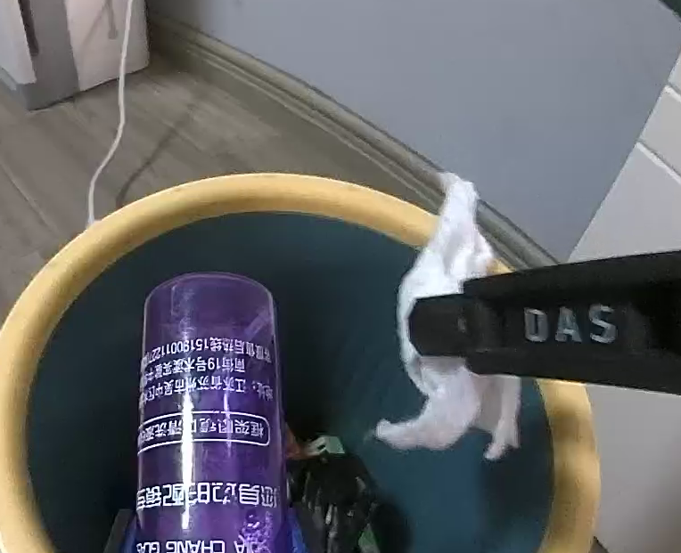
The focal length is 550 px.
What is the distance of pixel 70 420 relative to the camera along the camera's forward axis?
0.735ft

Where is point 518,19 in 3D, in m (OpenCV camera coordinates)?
(0.185, -0.258, 0.484)

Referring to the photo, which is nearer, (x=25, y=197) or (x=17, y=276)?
(x=17, y=276)

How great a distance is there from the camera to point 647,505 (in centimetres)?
39.7

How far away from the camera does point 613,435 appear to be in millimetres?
407

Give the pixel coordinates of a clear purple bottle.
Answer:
[208,426]

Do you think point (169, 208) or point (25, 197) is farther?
point (25, 197)

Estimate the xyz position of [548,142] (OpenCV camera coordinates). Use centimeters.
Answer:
(21.9, -14.4, 53.2)

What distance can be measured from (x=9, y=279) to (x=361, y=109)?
1.580 ft

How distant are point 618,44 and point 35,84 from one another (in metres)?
0.794

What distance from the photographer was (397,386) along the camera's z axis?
356 mm

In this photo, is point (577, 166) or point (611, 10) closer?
point (611, 10)

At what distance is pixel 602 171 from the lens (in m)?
0.501

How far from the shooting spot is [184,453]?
0.311ft

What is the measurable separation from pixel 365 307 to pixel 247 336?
8.79 inches

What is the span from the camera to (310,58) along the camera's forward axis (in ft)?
2.354

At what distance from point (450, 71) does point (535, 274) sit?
1.801 feet

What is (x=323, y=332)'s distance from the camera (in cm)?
35.5
